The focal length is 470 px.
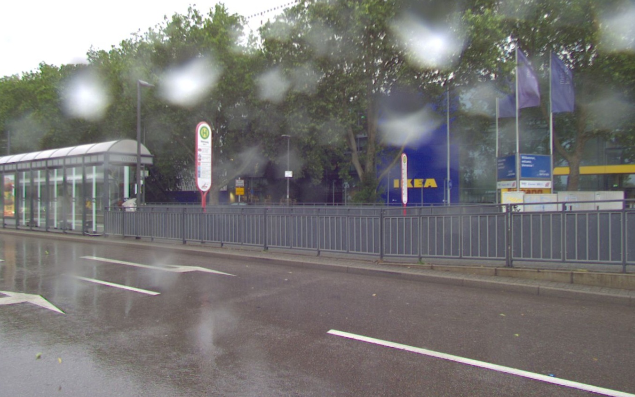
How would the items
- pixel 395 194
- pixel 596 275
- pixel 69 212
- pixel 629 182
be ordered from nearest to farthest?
pixel 596 275, pixel 69 212, pixel 629 182, pixel 395 194

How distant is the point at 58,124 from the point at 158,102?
2023 centimetres

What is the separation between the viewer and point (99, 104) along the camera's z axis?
3773cm

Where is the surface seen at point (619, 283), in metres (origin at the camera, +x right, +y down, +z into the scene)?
(3.94, 1.08, 6.63)

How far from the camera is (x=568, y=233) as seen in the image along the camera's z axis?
23.4 feet

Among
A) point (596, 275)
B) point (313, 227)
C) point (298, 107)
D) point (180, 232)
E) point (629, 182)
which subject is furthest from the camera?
point (629, 182)

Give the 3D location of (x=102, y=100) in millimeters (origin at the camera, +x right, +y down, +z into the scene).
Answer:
(-18091, -8027, 37775)

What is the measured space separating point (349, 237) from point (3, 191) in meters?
17.1

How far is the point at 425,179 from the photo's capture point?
6039 cm

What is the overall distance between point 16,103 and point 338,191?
142 feet

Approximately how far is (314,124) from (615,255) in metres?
25.7

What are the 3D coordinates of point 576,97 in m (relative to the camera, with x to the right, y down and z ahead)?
(18.96, -7.26, 36.47)

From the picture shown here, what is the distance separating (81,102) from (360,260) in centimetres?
4321

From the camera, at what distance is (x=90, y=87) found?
137 feet

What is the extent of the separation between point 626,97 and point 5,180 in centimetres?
3462

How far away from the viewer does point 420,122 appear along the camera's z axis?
3230 cm

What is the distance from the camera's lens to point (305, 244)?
31.6 feet

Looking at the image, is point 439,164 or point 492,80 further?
point 439,164

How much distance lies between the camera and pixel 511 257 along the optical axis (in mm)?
7510

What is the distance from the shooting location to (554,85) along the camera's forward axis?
32.0m

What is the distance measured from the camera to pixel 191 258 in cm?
1055

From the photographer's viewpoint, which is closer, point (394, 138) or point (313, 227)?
point (313, 227)

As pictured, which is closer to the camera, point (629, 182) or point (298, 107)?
point (298, 107)
